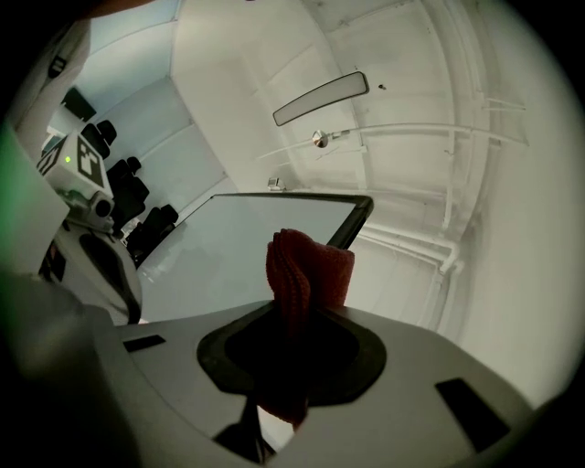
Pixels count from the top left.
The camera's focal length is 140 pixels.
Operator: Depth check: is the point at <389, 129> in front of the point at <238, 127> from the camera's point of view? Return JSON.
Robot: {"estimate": true}
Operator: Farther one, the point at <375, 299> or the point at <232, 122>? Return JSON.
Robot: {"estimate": "point at <232, 122>"}
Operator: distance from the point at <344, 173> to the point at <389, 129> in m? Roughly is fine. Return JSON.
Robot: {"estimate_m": 1.2}
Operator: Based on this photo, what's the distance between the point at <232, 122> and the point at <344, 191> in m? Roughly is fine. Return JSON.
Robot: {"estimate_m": 2.7}
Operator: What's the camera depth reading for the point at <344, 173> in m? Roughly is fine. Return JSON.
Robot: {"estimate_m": 2.4}
